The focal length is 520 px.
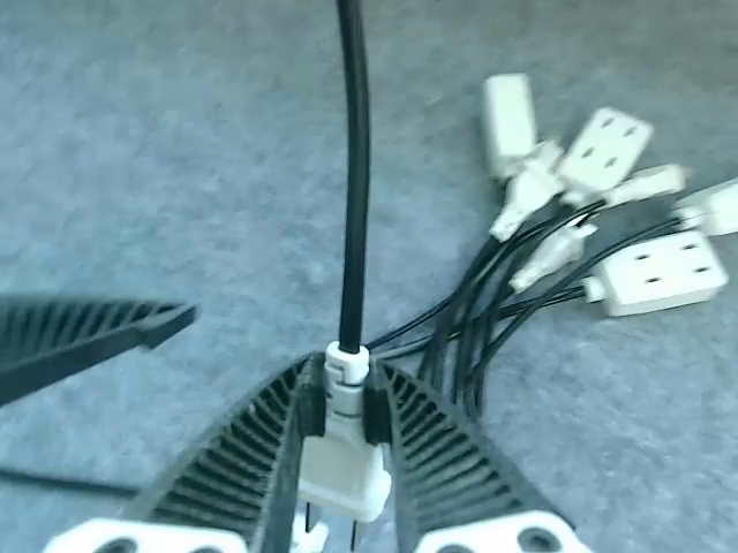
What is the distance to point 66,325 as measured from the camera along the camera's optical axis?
130mm

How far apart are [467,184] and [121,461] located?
0.223 m

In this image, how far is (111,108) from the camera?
1.114ft

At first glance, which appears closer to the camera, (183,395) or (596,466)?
(596,466)

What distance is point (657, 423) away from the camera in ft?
0.746

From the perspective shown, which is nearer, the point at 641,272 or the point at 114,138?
the point at 641,272

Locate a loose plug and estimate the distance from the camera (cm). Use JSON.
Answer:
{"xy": [549, 252], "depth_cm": 25.0}

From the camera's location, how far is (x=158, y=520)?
0.077m

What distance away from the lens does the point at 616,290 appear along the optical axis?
0.766 ft

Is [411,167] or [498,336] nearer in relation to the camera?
[498,336]

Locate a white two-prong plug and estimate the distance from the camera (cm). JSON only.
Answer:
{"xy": [341, 460], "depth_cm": 12.9}

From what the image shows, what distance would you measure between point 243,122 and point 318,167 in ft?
0.200

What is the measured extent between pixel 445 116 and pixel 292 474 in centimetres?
25.0

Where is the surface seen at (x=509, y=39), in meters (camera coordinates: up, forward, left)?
(0.147, 0.323, -0.079)

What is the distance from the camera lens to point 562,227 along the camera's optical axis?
25.3 cm

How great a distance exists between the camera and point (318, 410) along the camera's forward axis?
0.117 m

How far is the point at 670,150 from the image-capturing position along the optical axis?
27.9 centimetres

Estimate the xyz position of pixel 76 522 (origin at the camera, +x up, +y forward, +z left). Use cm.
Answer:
(-11.4, 24.0, 14.1)

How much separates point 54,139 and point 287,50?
161 millimetres
